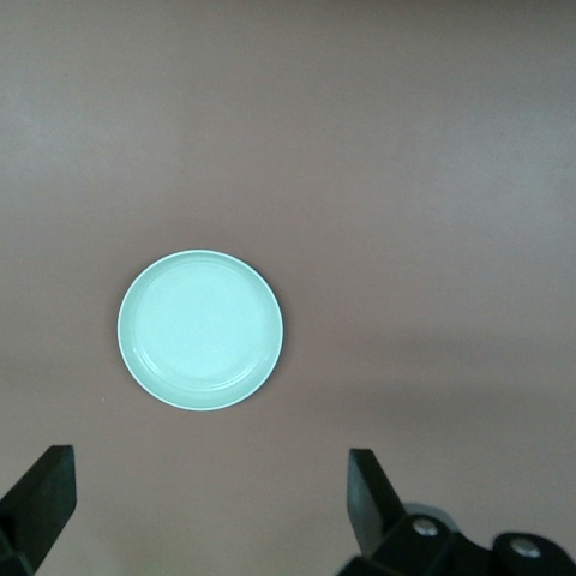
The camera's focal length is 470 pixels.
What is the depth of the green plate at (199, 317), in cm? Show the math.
Real span ≈ 19.9 cm
Edge pixels: (118, 330), (282, 330)
Span in the image = 282 - 118 = 164 px
Depth = focal length * real span / span in the image = 470 * 19.9 / 164 = 57.0 cm
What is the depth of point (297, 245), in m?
0.567
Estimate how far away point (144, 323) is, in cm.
57.6
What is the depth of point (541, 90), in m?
0.537
